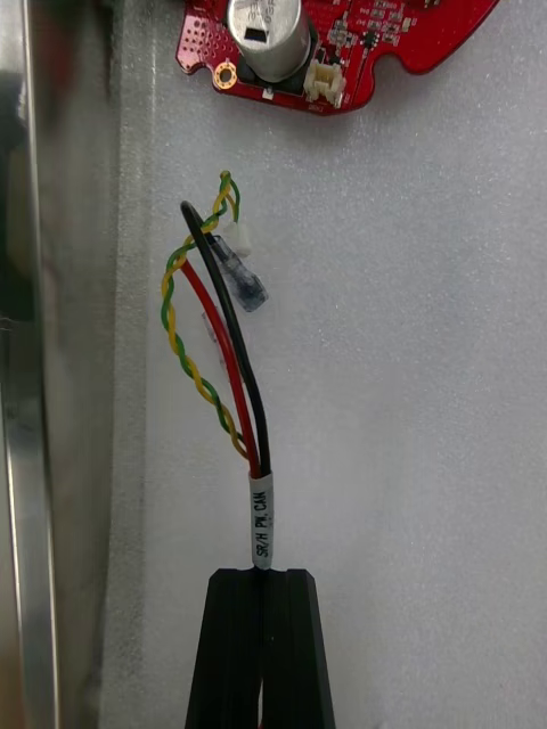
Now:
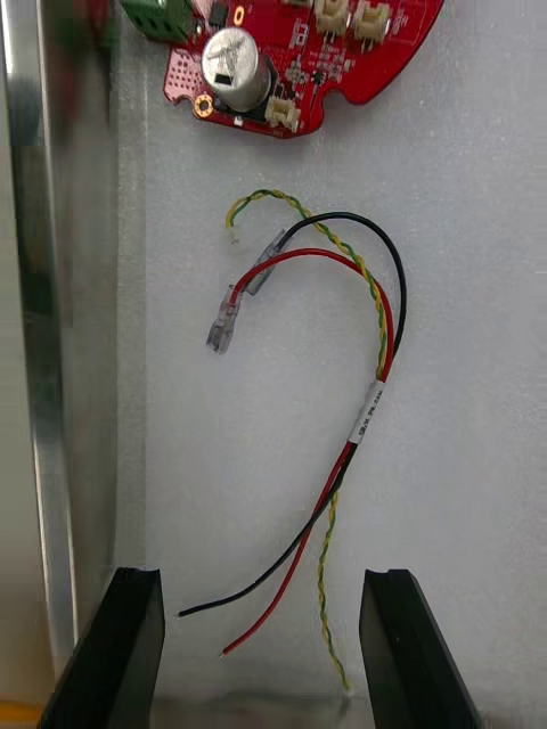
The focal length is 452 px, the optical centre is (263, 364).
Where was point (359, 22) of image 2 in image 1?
out of view
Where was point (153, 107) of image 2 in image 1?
[163, 78]
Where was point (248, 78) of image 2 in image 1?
[287, 33]
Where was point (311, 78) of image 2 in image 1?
[360, 40]
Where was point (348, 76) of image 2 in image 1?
[406, 38]
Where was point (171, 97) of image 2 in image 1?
[185, 65]
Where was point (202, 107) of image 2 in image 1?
[223, 77]
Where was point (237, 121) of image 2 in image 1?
[266, 94]
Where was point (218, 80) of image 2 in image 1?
[249, 36]
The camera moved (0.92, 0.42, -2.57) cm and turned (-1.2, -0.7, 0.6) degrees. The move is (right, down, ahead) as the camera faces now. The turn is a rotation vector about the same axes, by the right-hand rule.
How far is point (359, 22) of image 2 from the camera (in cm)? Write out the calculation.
Same point in image 1: out of view, so can't triangulate
Estimated depth ≈ 11.6 cm
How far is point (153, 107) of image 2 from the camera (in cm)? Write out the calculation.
Same point in image 1: (163, 78)
Lens distortion: small
With the camera's turn undone = (163, 78) rotated by (1.2, 0.7, -0.6) degrees = (164, 66)
Disparity in y = 66 − 107 = -41 px
Pixels from centre = 66 − 364 = -298 px
Depth = (focal length × move down − pixels from centre × move ahead) ÷ disparity = (452 × 0.42 − (-298) × (-2.57)) ÷ (-41) = (189.84 − 765.86) ÷ (-41) = -576.02 ÷ (-41) = 14.0 cm
